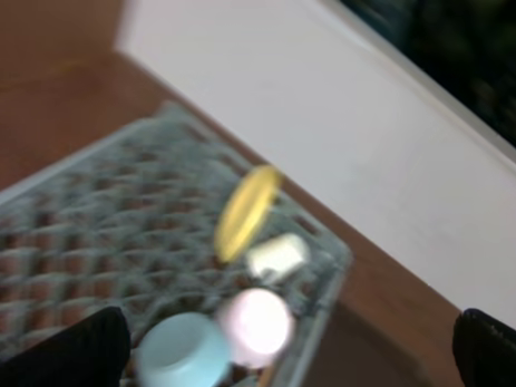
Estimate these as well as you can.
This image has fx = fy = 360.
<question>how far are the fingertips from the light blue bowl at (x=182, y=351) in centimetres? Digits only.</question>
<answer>39.7</answer>
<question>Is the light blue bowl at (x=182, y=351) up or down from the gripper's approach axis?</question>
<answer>down</answer>
